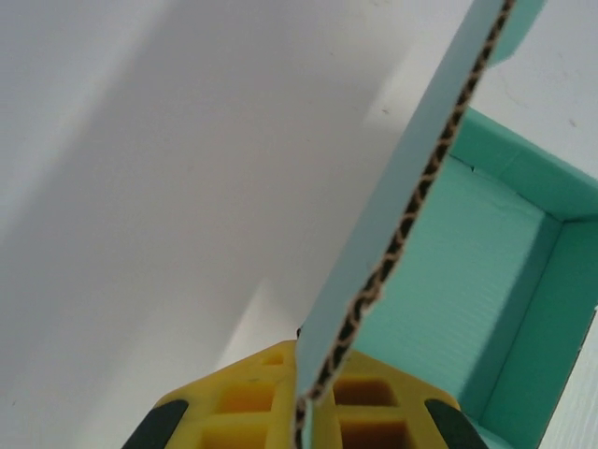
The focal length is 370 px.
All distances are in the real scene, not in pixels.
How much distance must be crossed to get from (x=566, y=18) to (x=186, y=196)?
295mm

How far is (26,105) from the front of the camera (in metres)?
0.234

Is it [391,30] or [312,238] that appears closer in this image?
[312,238]

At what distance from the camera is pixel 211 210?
0.223m

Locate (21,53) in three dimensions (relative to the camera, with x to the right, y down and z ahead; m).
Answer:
(-0.182, -0.113, 0.241)

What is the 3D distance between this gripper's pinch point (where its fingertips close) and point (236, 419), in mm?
37

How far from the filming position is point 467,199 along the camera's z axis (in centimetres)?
22.7

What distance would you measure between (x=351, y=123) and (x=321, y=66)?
46 mm

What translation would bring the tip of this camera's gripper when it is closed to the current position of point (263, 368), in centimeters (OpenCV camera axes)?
(-0.9, -0.5, -1.7)

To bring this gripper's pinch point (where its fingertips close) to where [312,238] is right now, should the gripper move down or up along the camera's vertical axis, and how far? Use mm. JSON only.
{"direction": "up", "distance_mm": 26}

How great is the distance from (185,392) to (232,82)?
0.216 meters

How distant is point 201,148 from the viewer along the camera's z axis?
0.232 m

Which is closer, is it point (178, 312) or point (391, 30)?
point (178, 312)

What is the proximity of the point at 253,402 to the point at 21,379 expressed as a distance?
7.81 inches

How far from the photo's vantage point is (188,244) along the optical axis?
0.218m

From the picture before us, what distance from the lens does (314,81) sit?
0.244m

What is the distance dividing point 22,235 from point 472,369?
0.275 m

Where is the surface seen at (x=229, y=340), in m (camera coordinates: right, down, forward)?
(-0.038, 0.065, 0.208)

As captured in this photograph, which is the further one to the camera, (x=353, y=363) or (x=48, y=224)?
(x=48, y=224)

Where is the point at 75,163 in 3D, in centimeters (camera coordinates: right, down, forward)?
(-13.8, -3.8, 22.7)

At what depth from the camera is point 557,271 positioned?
21.5 cm

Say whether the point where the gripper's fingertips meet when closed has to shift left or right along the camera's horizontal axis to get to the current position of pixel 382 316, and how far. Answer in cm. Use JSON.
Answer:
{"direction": "right", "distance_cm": 4.8}

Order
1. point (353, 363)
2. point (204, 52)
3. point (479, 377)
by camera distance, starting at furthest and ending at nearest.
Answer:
point (204, 52), point (479, 377), point (353, 363)

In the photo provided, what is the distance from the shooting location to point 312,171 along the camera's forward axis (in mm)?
231

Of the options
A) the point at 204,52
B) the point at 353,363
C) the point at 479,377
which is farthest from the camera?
the point at 204,52

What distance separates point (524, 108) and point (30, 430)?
0.355m

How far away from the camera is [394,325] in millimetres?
211
